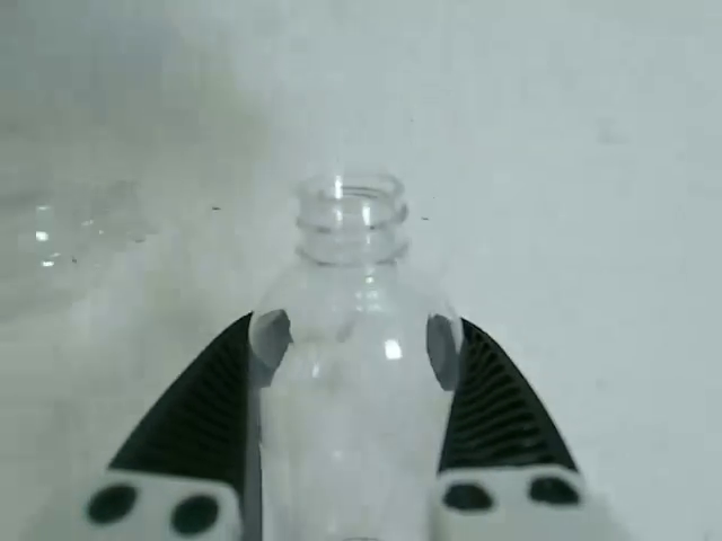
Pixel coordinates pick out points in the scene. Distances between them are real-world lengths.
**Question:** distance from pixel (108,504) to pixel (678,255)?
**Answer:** 23.8 cm.

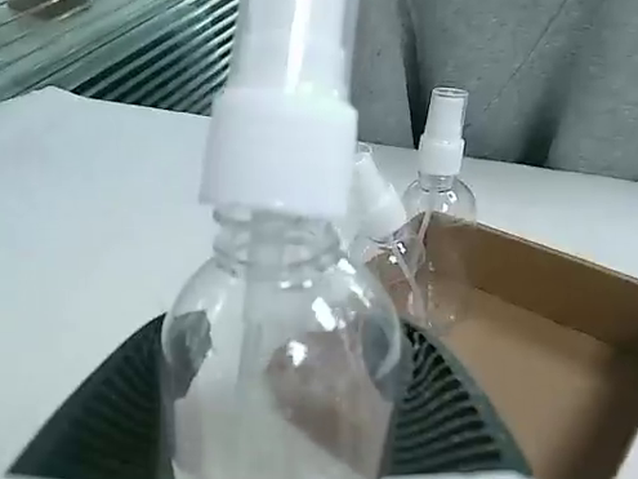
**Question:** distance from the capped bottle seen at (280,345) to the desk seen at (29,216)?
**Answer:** 47.8 cm.

